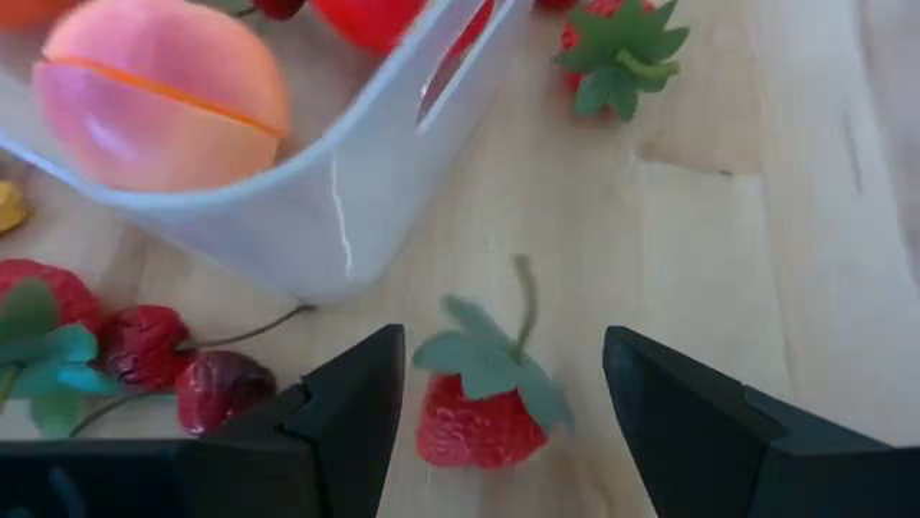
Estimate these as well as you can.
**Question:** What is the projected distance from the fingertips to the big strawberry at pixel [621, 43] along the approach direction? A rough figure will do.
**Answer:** The big strawberry at pixel [621, 43]: 5 centimeters.

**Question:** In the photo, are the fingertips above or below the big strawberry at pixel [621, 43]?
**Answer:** In the photo, the fingertips are below the big strawberry at pixel [621, 43].

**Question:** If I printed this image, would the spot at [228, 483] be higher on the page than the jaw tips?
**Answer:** No.

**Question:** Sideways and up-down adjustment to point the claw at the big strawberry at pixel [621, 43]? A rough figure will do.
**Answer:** You'd go 4 centimeters to the right and 7 centimeters up.

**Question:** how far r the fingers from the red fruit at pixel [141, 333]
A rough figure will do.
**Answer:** Approximately 9 centimeters.

